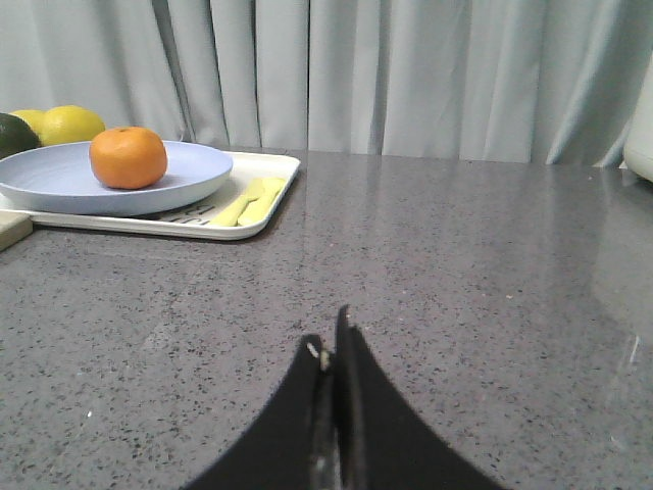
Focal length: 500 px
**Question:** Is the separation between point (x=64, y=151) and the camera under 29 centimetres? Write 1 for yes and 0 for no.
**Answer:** 0

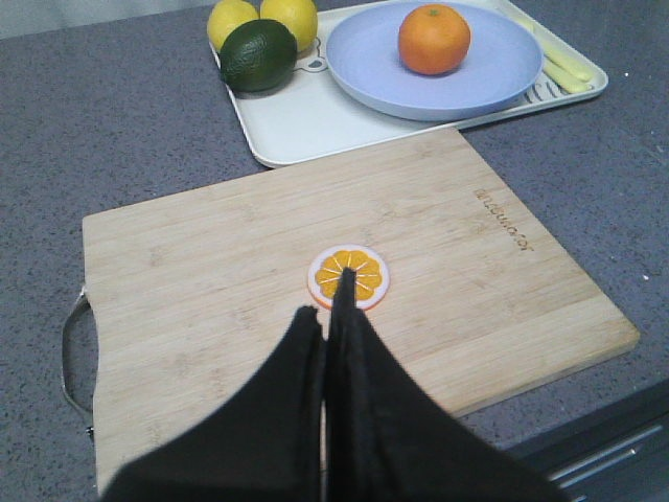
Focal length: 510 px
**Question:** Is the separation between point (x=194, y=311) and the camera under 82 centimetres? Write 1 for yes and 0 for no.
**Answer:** 1

